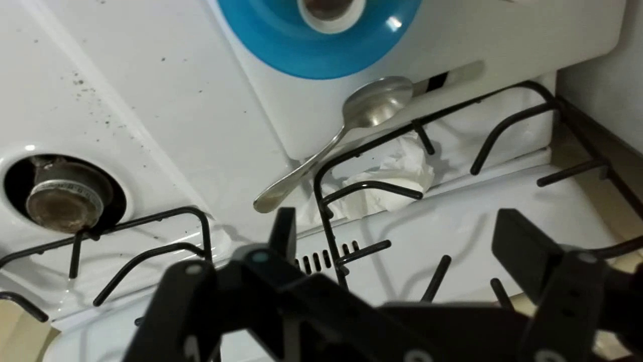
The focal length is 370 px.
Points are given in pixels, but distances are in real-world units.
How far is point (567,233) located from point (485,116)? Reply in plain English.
5.3 inches or so.
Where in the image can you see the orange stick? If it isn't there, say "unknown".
unknown
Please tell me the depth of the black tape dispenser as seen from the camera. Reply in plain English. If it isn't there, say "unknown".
unknown
